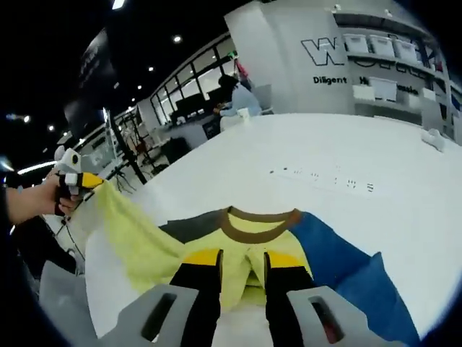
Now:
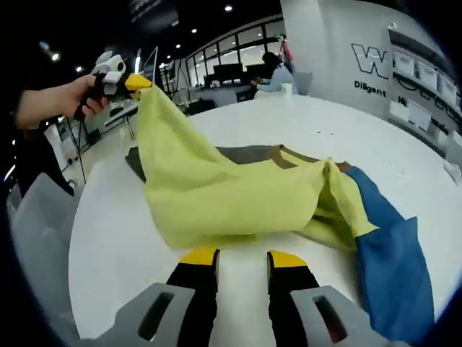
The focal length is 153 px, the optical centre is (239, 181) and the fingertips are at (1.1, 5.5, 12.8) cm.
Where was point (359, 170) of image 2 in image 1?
[310, 217]
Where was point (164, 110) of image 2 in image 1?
[120, 206]
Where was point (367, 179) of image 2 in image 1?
[320, 226]
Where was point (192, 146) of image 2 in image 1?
[147, 236]
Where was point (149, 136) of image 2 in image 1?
[116, 230]
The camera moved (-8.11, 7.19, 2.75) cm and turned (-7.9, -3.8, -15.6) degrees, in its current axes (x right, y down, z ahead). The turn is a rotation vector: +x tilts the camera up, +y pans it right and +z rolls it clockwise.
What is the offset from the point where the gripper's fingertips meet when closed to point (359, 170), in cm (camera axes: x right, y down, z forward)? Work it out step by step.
Same point in image 1: (310, 217)
Lens distortion: too large to triangulate
Estimated depth ≈ 18.1 cm
Right of the camera ≈ 18.3 cm
Down from the camera ≈ -1.5 cm
Offset = (right, down, depth) - fingertips = (18.3, -1.5, 18.1) - (1.1, 5.5, 12.8) = (17.2, -7.0, 5.3) cm
If I closed now, would that point be between the fingertips? no
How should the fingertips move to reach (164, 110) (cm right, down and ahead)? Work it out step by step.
Same point in image 1: (120, 206)
Lens distortion: too large to triangulate
Estimated depth ≈ 18.7 cm
Right of the camera ≈ -11.0 cm
Down from the camera ≈ -10.3 cm
Offset = (right, down, depth) - fingertips = (-11.0, -10.3, 18.7) - (1.1, 5.5, 12.8) = (-12.1, -15.8, 5.9) cm
If I closed now, would that point be between the fingertips? no
